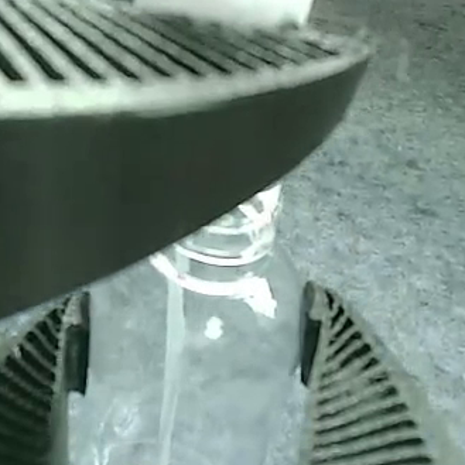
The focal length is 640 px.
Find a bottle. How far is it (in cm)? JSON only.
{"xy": [194, 337], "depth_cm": 11.5}
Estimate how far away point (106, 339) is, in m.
0.120
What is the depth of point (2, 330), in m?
0.206
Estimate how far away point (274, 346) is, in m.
0.119
